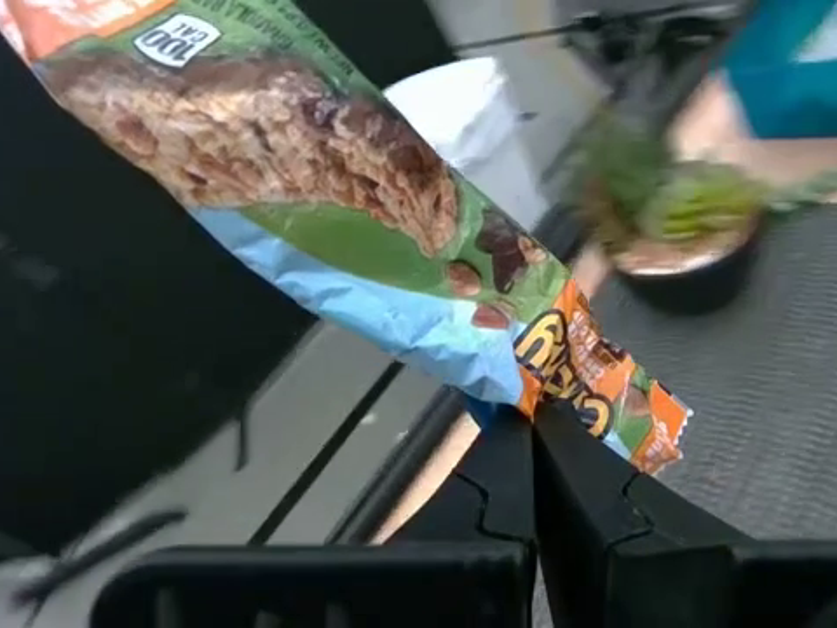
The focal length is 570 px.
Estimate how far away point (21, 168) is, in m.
1.50
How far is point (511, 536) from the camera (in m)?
0.06
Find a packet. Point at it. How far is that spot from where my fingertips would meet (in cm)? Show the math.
Where the fingertips would meet: at (520, 418), depth ≈ 11.0 cm
Packet: at (210, 84), depth ≈ 8.5 cm
Forward = object depth - fingertip depth = 8.5 - 11.0 = -2.5 cm
Right of the fingertips ≈ -4.9 cm
Down from the fingertips ≈ -5.5 cm
Total distance = √(forward² + right² + down²) = √((-2.5)² + (-4.9)² + (-5.5)²) = 7.8 cm
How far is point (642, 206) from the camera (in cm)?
34.1
